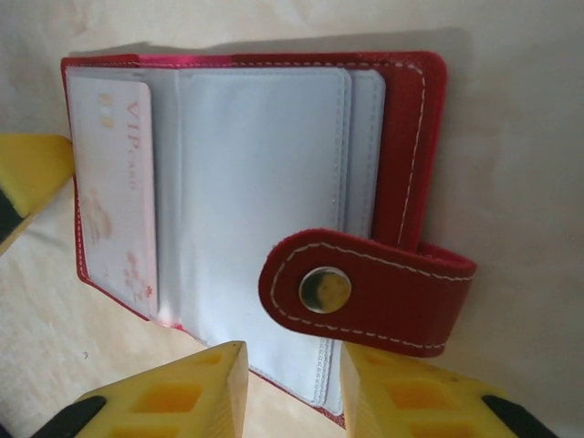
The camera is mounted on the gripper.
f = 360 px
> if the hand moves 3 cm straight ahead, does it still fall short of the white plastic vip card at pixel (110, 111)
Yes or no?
Yes.
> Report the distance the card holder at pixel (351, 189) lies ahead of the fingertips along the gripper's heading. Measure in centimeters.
1.1 cm.
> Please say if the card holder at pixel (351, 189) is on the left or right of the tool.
Right.
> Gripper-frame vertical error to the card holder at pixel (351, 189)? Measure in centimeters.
Up by 4.3 cm.
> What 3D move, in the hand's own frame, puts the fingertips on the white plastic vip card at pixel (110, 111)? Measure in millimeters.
Left by 66 mm, up by 53 mm, forward by 65 mm.
